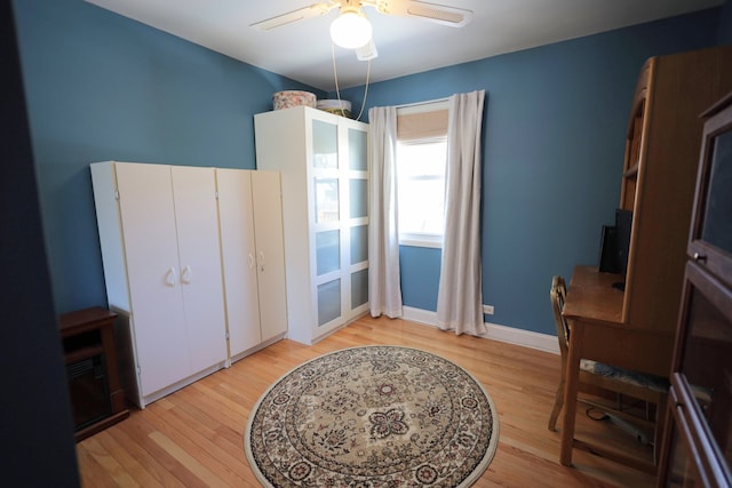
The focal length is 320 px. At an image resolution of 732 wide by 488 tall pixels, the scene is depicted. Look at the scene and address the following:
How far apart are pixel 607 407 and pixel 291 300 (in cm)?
259

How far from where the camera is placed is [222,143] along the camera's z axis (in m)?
2.93

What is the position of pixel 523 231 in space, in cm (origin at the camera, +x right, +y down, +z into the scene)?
(146, -12, 301)

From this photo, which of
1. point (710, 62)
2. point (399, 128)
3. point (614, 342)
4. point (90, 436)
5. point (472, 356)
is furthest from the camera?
point (399, 128)

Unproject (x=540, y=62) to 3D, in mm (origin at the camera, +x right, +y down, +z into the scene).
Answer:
(1491, -1554, 2771)

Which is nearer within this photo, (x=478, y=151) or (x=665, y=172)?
(x=665, y=172)

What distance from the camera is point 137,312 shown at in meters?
2.13

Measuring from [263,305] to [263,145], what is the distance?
154cm

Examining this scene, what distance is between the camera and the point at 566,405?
1702 mm

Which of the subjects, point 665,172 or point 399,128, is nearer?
point 665,172

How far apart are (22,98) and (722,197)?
153cm

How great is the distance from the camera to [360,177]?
361cm

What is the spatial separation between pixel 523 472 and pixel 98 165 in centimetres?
305

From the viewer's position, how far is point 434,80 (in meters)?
3.27

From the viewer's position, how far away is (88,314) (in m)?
2.03

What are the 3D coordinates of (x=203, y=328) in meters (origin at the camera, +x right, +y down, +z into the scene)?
(-1.27, 0.66, 2.52)

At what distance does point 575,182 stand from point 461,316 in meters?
1.58

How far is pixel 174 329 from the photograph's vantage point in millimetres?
2342

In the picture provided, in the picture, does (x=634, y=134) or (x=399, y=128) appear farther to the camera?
(x=399, y=128)

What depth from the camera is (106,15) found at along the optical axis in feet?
7.07

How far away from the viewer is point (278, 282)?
3143 millimetres

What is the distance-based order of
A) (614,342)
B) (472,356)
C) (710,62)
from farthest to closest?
1. (472,356)
2. (614,342)
3. (710,62)

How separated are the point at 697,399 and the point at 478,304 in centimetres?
225
